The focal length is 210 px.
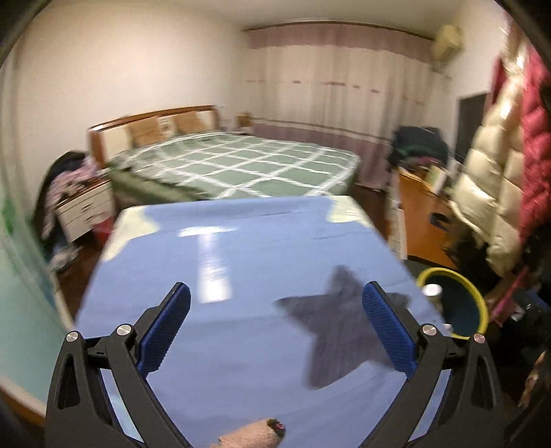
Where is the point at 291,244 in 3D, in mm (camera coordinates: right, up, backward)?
(35, -34, -422)

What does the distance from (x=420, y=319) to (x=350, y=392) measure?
0.574ft

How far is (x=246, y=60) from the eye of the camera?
9.322 ft

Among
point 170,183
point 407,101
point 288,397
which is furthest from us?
point 407,101

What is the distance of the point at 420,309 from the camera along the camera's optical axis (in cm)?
27.8

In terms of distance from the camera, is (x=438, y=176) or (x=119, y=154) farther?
(x=119, y=154)

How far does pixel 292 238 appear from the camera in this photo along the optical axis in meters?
0.435

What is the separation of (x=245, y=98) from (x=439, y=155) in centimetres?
312.1

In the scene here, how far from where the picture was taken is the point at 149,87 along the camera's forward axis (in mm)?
1808

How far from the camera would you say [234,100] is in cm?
314.2

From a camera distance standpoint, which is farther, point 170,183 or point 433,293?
point 170,183

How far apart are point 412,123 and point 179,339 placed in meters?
3.373

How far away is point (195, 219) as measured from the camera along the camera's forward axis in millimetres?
476

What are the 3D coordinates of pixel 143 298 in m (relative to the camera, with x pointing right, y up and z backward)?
(-0.208, -0.115, -0.278)

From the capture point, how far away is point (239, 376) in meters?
0.201

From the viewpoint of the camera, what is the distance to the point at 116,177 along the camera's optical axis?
4.915ft

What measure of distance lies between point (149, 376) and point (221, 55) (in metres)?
3.748

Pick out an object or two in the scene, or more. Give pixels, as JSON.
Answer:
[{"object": "bin", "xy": [479, 303]}]
